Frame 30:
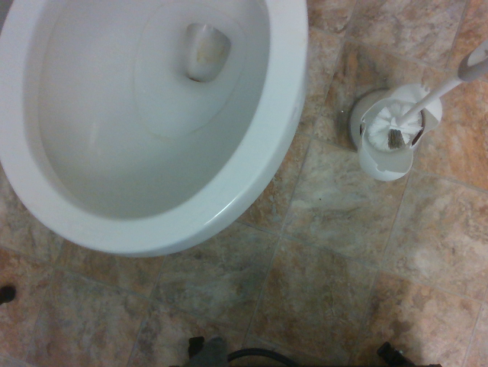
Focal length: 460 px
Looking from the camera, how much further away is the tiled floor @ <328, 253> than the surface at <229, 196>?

38.2 cm

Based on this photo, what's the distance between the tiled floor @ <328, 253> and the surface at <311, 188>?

12.3 cm

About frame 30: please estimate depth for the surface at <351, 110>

86.3 cm

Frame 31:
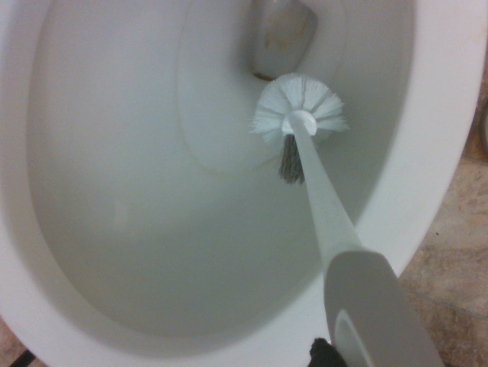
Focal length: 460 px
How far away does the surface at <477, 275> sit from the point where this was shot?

59.8 cm

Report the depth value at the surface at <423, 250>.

61.0 cm

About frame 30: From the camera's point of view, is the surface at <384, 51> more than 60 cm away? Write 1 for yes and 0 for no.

1

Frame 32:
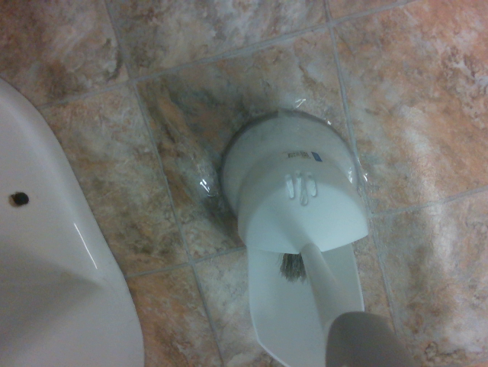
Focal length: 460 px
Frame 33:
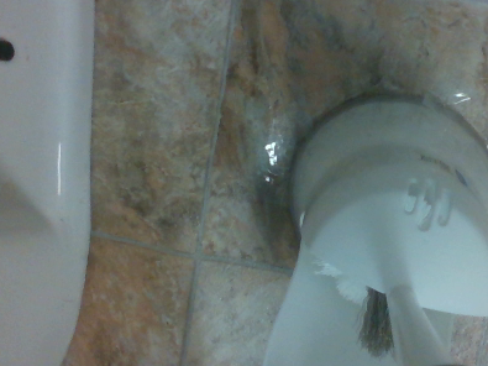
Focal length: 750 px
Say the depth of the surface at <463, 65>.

35.7 cm

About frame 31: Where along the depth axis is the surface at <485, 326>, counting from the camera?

59.9 cm

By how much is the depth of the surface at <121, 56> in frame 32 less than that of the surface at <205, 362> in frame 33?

7.4 cm

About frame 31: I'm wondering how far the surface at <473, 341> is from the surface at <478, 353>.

1.6 cm

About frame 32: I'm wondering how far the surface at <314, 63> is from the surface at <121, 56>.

14.3 cm

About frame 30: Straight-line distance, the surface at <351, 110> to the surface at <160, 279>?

47.6 cm

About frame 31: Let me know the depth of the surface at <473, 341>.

60.3 cm

